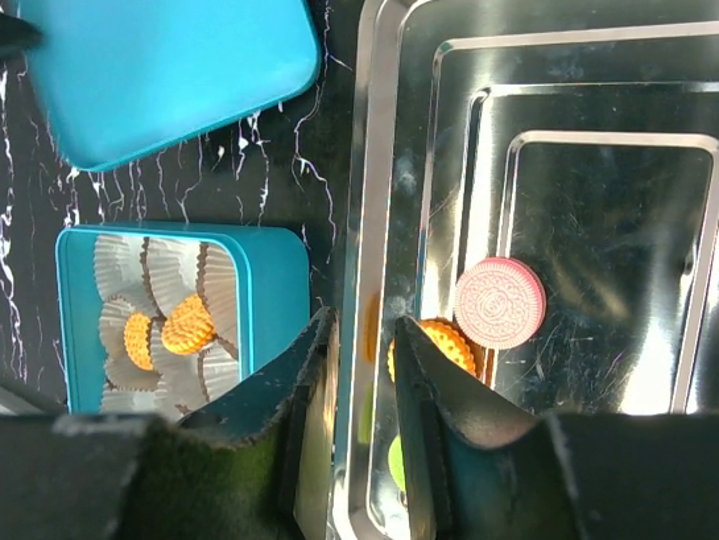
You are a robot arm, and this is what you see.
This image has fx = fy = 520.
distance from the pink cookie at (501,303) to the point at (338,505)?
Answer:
approx. 170 millimeters
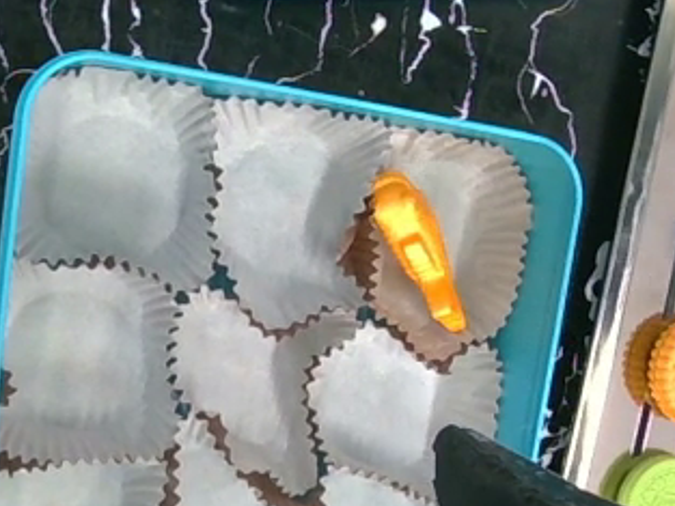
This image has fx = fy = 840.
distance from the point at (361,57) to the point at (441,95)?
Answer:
approx. 36 millimeters
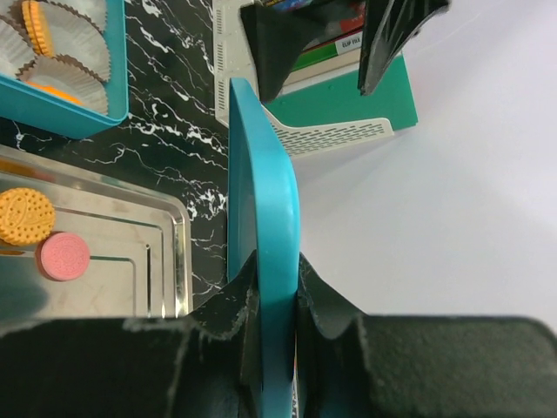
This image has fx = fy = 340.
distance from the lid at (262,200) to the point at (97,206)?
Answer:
approx. 327 millimeters
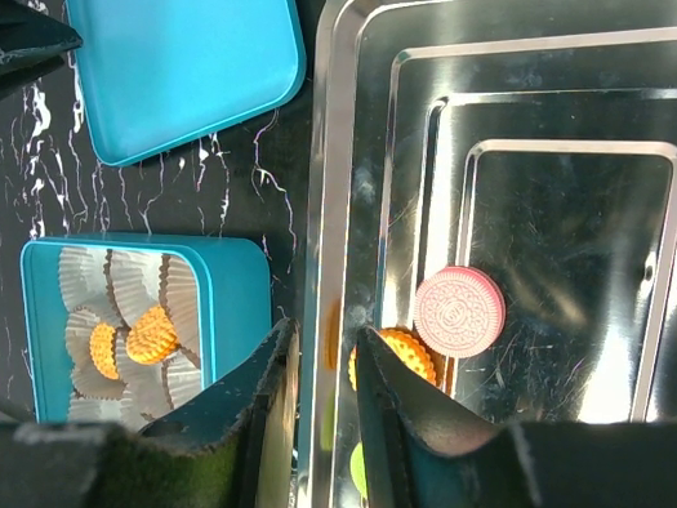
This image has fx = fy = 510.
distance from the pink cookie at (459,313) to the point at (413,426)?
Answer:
approx. 181 millimeters
